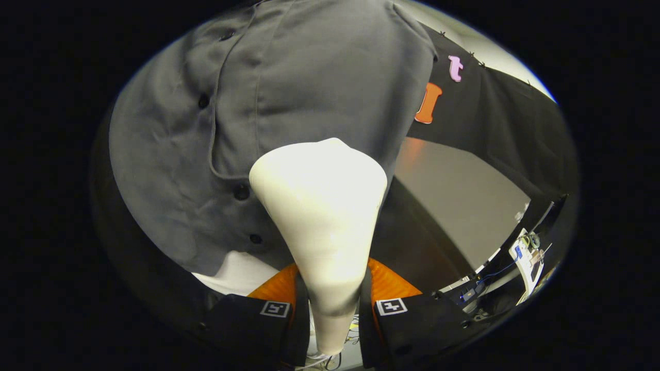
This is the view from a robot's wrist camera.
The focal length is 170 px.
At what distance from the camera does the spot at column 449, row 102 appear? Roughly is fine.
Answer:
about 81 centimeters
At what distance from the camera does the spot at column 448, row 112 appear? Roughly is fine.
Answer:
about 87 centimeters
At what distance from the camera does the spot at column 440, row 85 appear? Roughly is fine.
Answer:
about 71 centimeters
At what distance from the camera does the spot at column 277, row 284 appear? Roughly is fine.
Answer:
about 9 centimeters
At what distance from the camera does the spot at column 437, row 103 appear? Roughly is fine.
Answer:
about 82 centimeters
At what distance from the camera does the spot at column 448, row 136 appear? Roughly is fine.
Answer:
about 102 centimeters
